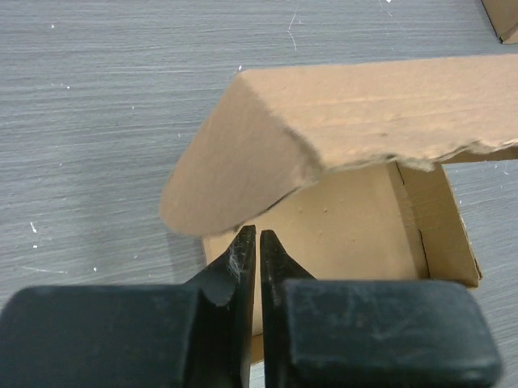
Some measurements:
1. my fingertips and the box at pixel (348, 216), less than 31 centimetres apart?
Yes
